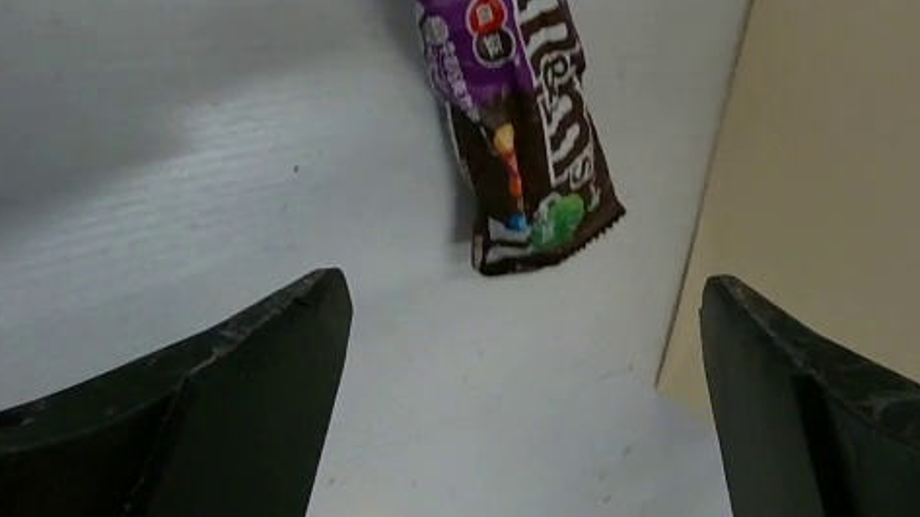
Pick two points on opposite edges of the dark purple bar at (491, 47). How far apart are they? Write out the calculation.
Real size ≈ 4.2 cm
Edge pixels: (426, 62), (574, 29)
Apparent size = √((574 - 426)² + (62 - 29)²) = 152 px
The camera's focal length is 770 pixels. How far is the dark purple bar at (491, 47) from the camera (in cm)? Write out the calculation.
Depth = focal length · real size / apparent size = 770 · 4.2 / 152 = 21.3 cm
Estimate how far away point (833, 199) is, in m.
0.267
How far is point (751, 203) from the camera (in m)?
0.294
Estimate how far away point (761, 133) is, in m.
0.287
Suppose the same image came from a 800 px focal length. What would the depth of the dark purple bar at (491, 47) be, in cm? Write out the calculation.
Depth = focal length · real size / apparent size = 800 · 4.2 / 152 = 22.1 cm
